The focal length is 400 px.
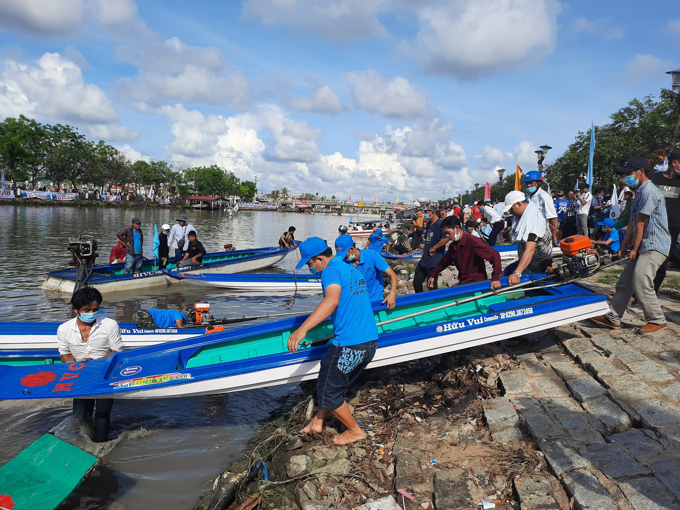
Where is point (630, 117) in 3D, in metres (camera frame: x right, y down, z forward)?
(21.91, -10.39, 30.33)

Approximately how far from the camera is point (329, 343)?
5.31 m

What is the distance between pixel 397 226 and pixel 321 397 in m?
40.7

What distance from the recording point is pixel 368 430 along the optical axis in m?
4.42

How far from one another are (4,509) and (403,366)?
4788 millimetres

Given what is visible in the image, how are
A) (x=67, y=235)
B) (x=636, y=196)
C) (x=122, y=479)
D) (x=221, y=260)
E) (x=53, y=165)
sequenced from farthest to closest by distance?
(x=53, y=165)
(x=67, y=235)
(x=221, y=260)
(x=636, y=196)
(x=122, y=479)

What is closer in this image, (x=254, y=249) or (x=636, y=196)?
(x=636, y=196)

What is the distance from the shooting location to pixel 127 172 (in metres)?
72.1

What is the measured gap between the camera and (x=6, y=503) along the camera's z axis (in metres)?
3.31

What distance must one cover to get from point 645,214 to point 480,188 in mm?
69493

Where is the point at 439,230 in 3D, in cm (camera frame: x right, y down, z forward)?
(203, -50, 817)

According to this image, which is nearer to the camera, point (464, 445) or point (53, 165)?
point (464, 445)

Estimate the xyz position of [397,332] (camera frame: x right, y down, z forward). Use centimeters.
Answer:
(72, 97, 502)

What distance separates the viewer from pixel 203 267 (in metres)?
14.1

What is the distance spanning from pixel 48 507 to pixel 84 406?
1540mm

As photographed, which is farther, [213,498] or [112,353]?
[112,353]

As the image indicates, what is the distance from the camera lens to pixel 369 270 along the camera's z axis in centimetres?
573

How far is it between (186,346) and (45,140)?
71.9 meters

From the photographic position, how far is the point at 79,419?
479cm

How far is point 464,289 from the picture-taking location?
6.40 m

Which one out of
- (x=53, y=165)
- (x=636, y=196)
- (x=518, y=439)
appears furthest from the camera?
(x=53, y=165)

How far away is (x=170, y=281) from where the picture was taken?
46.0ft

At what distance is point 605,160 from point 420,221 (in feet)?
55.7
